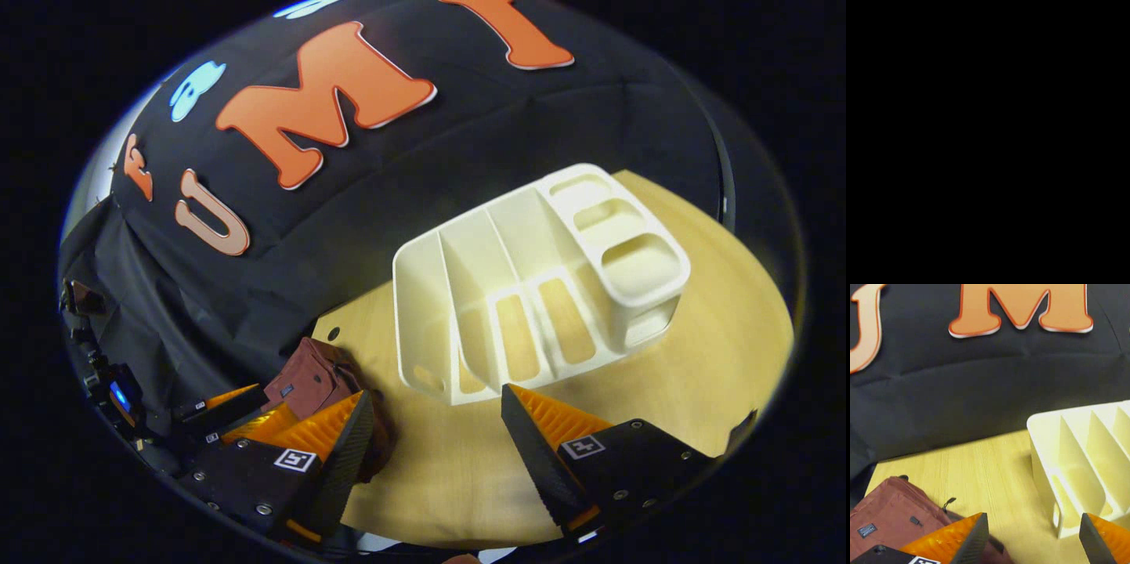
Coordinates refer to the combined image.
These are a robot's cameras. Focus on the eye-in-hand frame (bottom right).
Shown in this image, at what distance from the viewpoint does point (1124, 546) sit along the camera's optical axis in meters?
0.066

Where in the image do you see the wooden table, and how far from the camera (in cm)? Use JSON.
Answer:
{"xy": [988, 470], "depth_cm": 55.5}

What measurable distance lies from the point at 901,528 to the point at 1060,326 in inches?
25.73

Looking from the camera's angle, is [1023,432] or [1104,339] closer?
[1104,339]

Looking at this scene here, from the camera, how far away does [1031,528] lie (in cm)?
36.1

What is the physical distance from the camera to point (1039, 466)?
36.7 centimetres

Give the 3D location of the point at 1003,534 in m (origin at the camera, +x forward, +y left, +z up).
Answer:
(0.360, -0.019, -0.274)

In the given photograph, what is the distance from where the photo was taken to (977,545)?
104mm

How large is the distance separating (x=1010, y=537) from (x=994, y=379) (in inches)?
17.49

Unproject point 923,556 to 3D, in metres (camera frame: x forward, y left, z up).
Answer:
(0.075, 0.041, -0.076)

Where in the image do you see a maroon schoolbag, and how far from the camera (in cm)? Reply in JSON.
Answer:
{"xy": [892, 518], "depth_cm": 35.2}

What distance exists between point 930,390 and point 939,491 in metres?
0.318

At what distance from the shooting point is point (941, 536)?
10.0 centimetres

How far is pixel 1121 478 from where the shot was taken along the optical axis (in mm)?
328

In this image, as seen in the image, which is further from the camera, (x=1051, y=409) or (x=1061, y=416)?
(x=1051, y=409)

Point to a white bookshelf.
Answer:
(1103, 463)

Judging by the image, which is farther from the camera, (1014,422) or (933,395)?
(1014,422)

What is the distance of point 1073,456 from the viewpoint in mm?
394

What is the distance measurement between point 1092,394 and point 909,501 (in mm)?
638

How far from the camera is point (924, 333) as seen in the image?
409 mm
